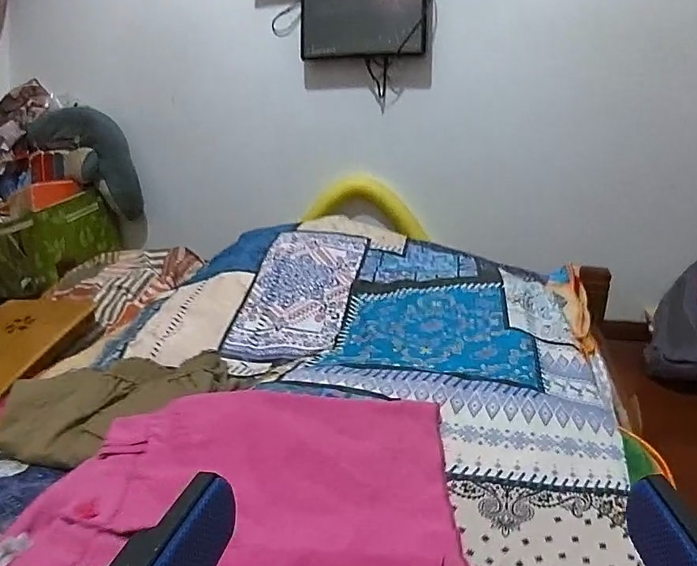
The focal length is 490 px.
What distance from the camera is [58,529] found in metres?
0.27

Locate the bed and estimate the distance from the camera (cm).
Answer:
[426,314], 64.3 cm

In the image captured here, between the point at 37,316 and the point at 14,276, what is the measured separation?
2.875 ft

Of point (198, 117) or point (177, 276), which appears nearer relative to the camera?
point (177, 276)

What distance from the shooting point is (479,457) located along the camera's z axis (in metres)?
0.40

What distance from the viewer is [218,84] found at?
63.83 inches

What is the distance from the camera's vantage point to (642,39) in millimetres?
1233

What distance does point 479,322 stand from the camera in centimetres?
59.9

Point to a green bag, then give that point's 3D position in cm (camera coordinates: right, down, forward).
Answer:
[48,235], at (-106.9, -20.2, 148.7)

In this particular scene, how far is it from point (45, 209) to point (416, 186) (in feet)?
4.31

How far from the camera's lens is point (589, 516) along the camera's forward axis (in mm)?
336

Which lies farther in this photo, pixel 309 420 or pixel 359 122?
pixel 359 122

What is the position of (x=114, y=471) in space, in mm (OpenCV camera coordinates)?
(-205, 149, 357)

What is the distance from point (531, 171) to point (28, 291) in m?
1.85

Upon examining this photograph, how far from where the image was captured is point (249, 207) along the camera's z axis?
1.77 m

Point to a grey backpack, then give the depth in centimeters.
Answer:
[695, 331], 123.4 centimeters

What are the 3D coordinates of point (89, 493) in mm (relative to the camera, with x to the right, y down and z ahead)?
(-214, 155, 323)

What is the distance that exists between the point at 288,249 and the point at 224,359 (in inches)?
10.51

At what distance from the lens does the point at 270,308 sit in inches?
29.13

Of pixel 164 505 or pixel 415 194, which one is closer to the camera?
pixel 164 505
